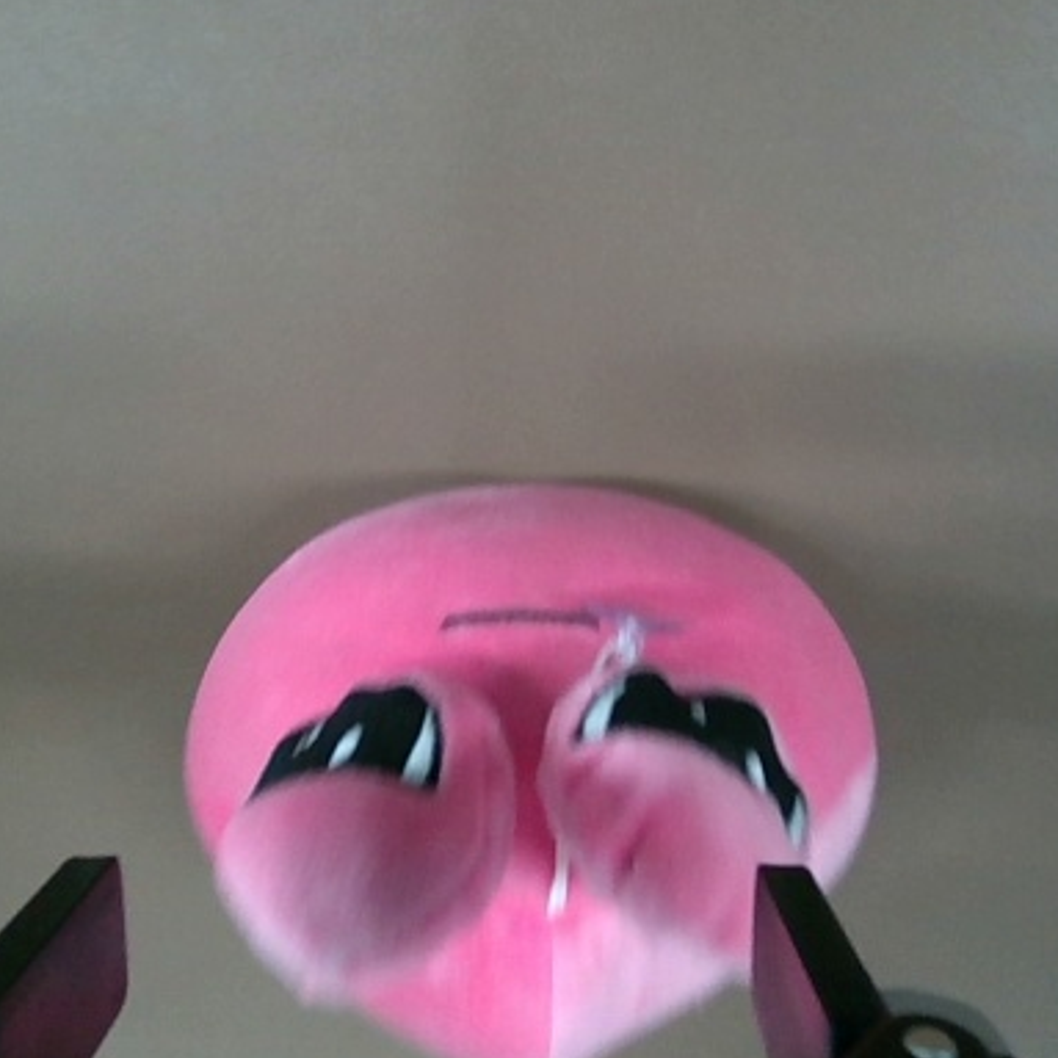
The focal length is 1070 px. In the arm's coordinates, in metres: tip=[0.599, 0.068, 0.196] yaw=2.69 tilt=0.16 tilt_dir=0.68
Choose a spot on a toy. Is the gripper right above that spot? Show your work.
Toy: at (448, 703)
Going straight down, the gripper lands at: (520, 537)
Offset right in the image: about -0.010 m
Offset up in the image: about -0.007 m
Image right, in the arm's axes = (cos(yaw), sin(yaw)) = (cos(2.69), sin(2.69)) = (-0.900, 0.436)
Image up, in the arm's axes = (-sin(yaw), cos(yaw)) = (-0.436, -0.900)
Move = offset right * image right + offset up * image up = -0.010 * (-0.900, 0.436) + (-0.007) * (-0.436, -0.900) = (0.012, 0.002) m
New position = tip + move = (0.599, 0.068) + (0.012, 0.002) = (0.611, 0.070) m
Length of the move = sqrt(0.012^2 + 0.002^2) = 0.012 m
Lined up (within 0.02 m)? 0.012 < 0.02, so yes
